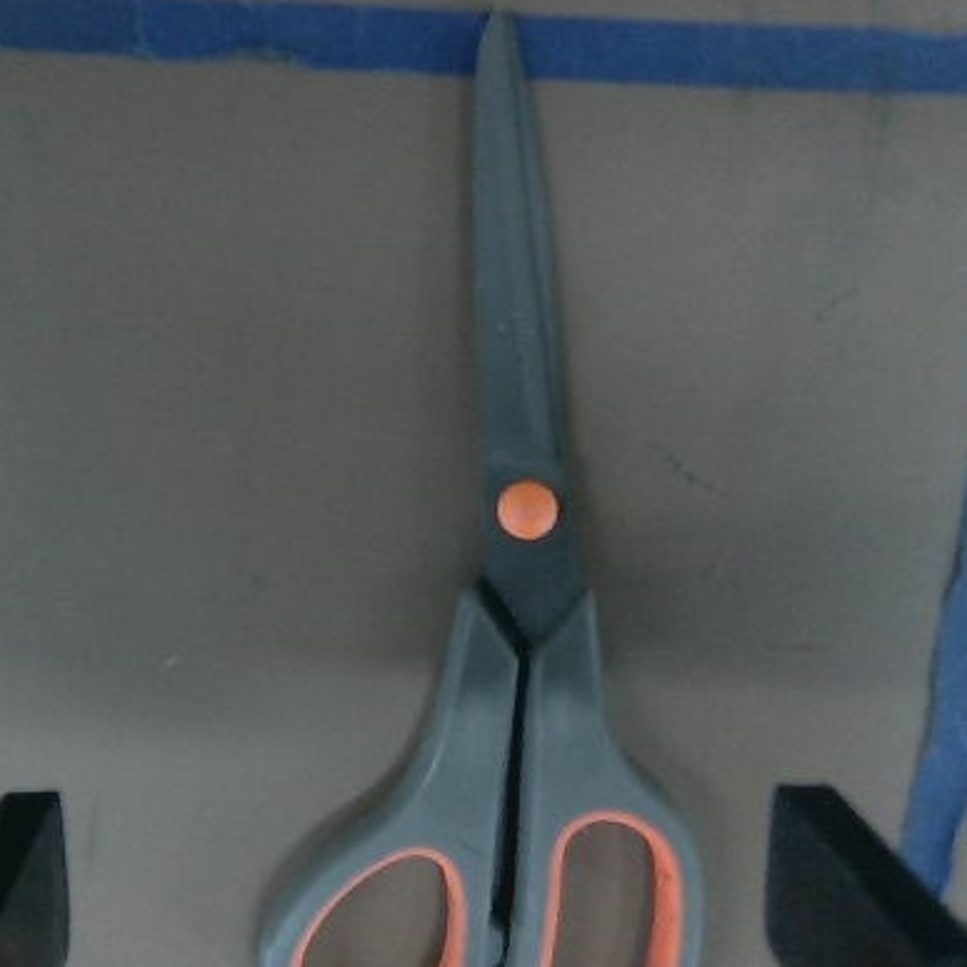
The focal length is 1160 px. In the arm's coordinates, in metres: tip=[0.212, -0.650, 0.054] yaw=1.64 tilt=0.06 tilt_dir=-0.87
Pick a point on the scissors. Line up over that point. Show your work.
Scissors: pixel (515, 773)
Going straight down, the gripper lands at: (402, 786)
Offset right in the image ≈ 0.020 m
Offset up in the image ≈ 0.001 m
Image right, in the arm's axes = (cos(yaw), sin(yaw)) = (cos(1.64), sin(1.64)) = (-0.069, 0.998)
Image up, in the arm's axes = (-sin(yaw), cos(yaw)) = (-0.998, -0.069)
Move = offset right × image right + offset up × image up = 0.020 × (-0.069, 0.998) + 0.001 × (-0.998, -0.069) = (-0.002, 0.020) m
Goal = tip + move = (0.212, -0.650) + (-0.002, 0.020) = (0.210, -0.630) m
Length of the move = √((-0.002)² + 0.020²) = 0.02010 m
Lined up to begin with (within 0.02 m)? 0.02010 ≥ 0.02, so no
